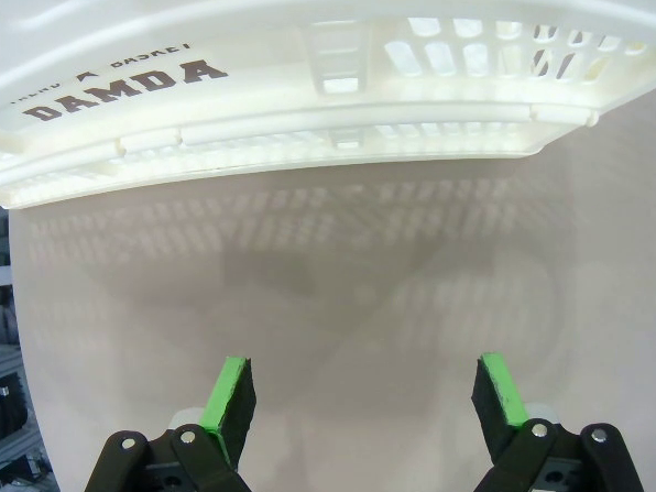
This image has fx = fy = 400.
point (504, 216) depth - 21.7 centimeters
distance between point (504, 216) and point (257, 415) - 19.1 centimeters
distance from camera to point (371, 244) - 22.4 centimeters
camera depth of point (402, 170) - 22.2 centimeters
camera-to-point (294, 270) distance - 22.7 centimeters
